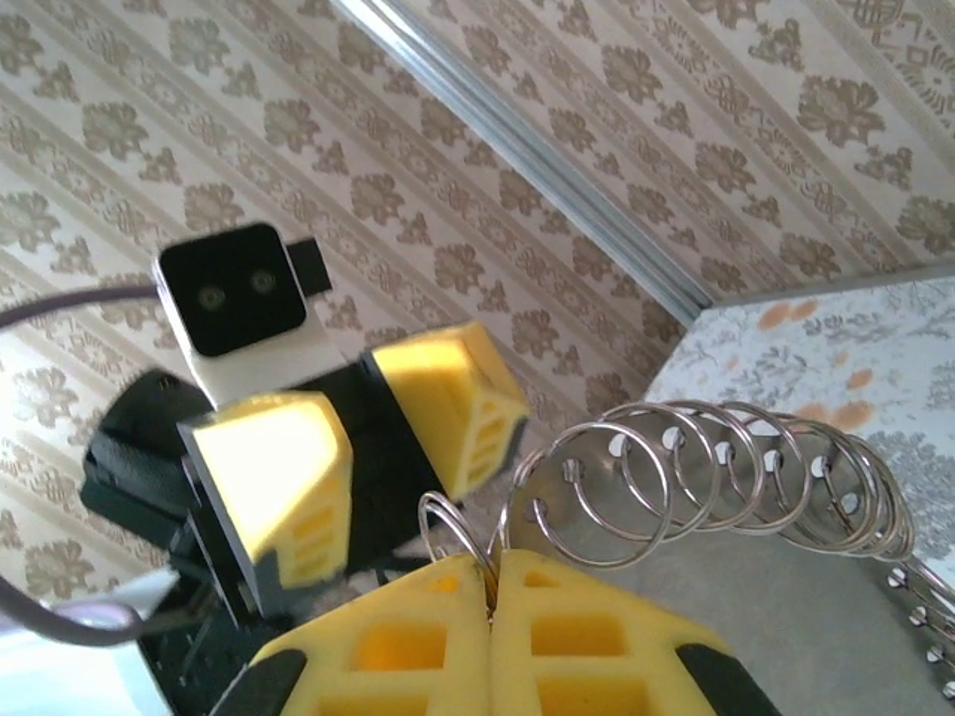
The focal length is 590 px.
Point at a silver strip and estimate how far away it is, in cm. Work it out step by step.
Position in the image: (439, 67)
Opposite edges: (510, 165), (539, 134)
Size in the image = √((539 − 510)² + (165 − 134)²) = 42 px
True size ≈ 5.4 cm
Depth = focal length × true size ÷ size in the image = 590 × 5.4 ÷ 42 = 75.9 cm
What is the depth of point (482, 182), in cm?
77.8
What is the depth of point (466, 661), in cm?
6.1
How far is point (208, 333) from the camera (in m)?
0.20
